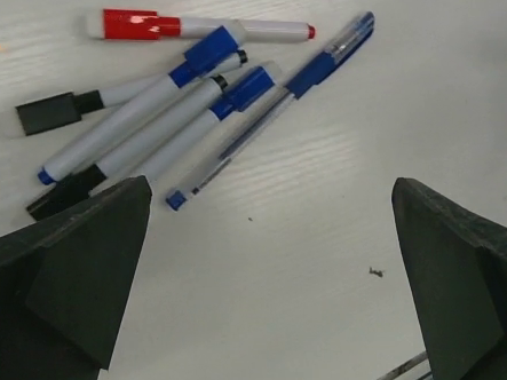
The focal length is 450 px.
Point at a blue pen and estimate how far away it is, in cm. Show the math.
Position in the image: (359, 30)
Opposite edges: (172, 206), (373, 18)
Size in the image = √((373 − 172)² + (206 − 18)²) = 275 px
Actual size ≈ 14.7 cm
Depth = focal length × actual size / size in the image = 450 × 14.7 / 275 = 24.1 cm
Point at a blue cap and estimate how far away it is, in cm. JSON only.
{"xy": [258, 81], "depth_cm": 22.0}
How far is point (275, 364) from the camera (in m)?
0.253
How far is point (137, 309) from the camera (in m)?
0.218
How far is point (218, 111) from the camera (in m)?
0.217
